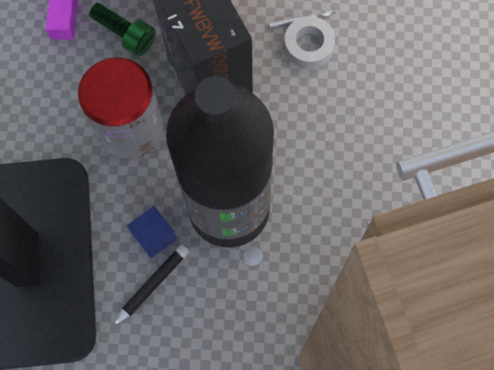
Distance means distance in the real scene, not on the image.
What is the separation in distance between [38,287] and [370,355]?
539 mm

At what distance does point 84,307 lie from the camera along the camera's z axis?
0.868 meters

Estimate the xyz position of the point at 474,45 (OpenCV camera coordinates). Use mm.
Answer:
(259, -159, 959)

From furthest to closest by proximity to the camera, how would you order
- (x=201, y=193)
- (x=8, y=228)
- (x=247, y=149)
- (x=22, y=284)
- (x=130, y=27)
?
(x=130, y=27) → (x=22, y=284) → (x=8, y=228) → (x=201, y=193) → (x=247, y=149)

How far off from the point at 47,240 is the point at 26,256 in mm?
59

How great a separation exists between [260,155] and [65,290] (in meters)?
0.314

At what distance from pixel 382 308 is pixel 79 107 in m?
0.652

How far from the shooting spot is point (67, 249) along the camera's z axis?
2.906 feet

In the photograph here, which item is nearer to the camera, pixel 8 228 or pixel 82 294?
pixel 8 228

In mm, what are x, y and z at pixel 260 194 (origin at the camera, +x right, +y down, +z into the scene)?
(12, 9, 754)

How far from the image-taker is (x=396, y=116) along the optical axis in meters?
0.935

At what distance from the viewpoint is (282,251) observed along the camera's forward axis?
0.893m

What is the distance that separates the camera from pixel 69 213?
2.943 ft

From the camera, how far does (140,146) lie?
2.924ft

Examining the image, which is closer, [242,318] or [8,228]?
[8,228]

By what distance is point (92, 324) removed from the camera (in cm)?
86.3

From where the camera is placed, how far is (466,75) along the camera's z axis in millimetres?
949

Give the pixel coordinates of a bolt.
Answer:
(130,32)
